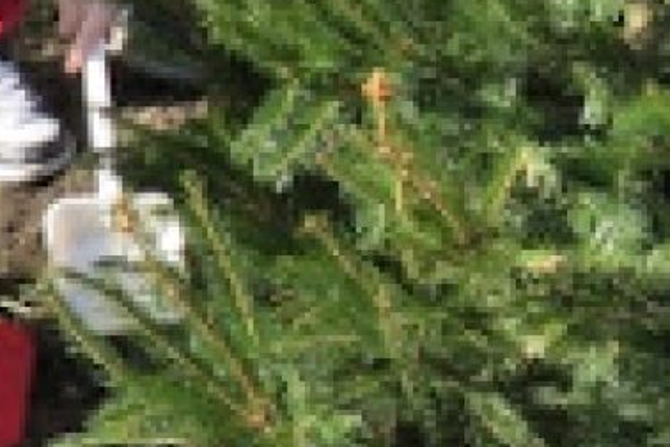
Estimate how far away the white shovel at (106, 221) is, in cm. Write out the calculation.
Edges: (84, 58), (170, 320)
Physical span ≈ 32.2 cm
Apparent span = √((170 − 84)² + (320 − 58)²) = 276 px
Focal length ≈ 2280 px
Depth = focal length × physical span / apparent span = 2280 × 32.2 / 276 = 266.0 cm
